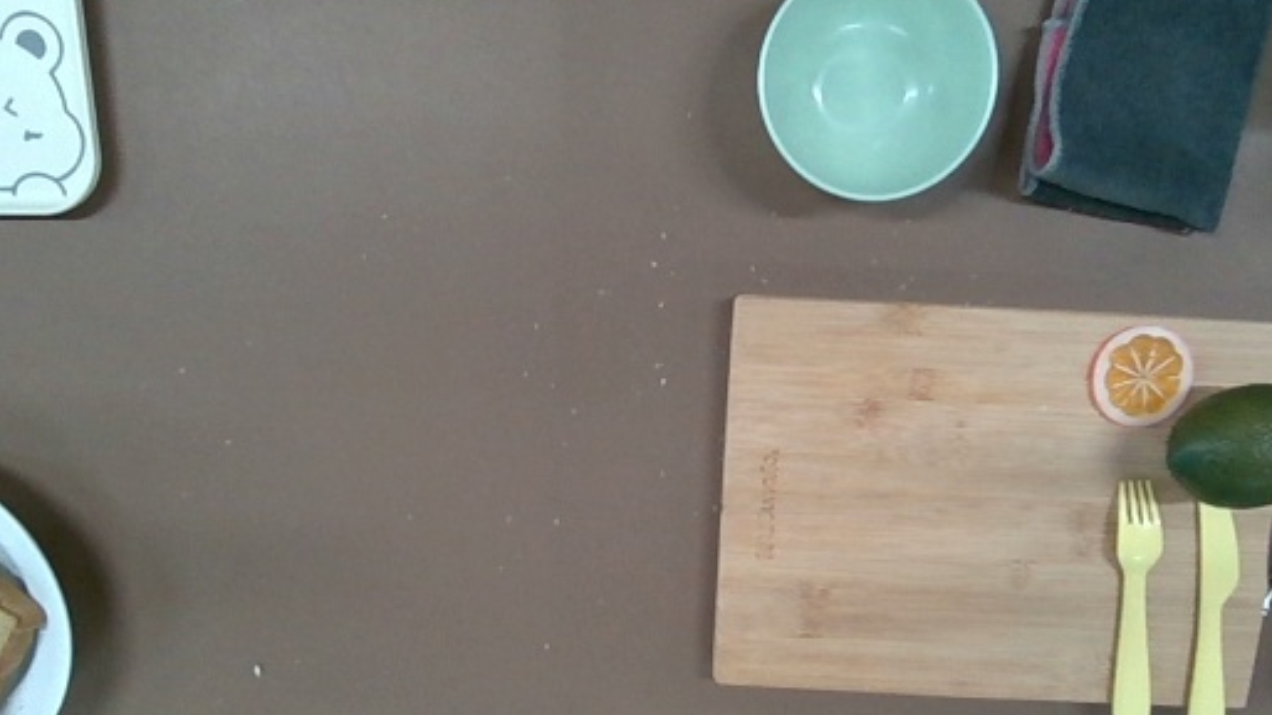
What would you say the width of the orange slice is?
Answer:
Somewhere near 56 mm.
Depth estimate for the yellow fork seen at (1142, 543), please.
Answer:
Approximately 550 mm.
